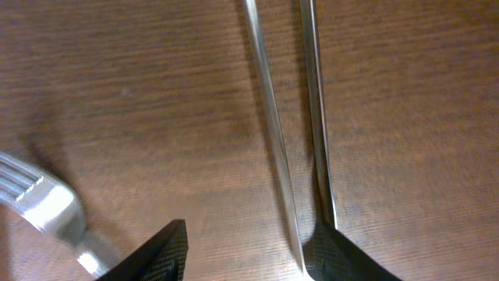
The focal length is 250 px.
Question: Do you know how far the fingertips are from the fork at (37, 195)? Answer in centimeters.
Answer: 12.0

